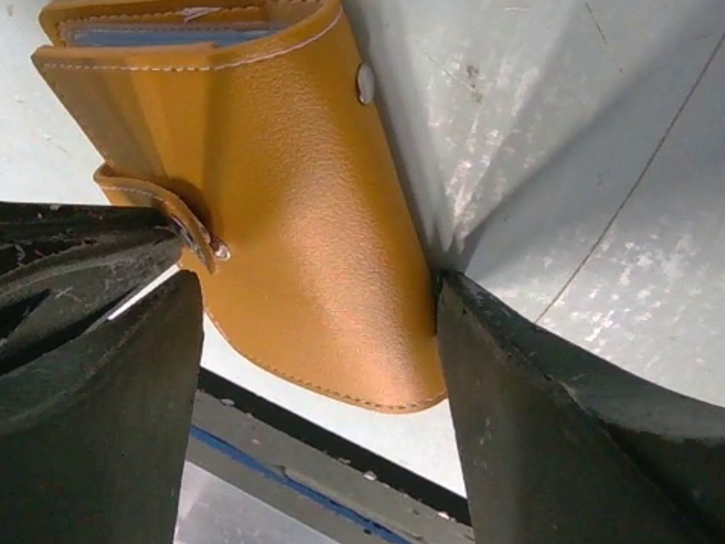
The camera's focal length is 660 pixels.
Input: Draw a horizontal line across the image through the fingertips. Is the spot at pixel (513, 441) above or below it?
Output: below
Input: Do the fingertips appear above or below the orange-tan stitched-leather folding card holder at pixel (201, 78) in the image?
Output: below
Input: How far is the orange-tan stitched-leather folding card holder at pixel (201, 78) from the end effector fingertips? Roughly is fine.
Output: 6 centimeters
